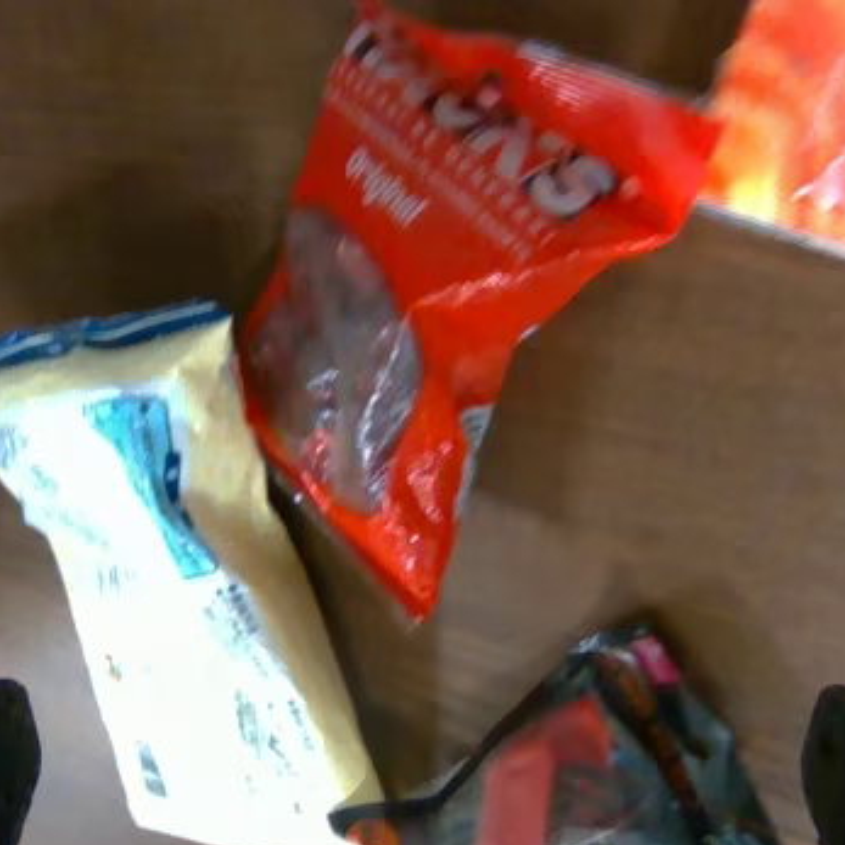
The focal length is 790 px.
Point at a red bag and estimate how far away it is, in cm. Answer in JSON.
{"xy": [507, 166], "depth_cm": 18.5}
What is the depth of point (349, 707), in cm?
27.4
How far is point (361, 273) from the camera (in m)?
0.203
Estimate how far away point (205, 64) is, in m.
0.268
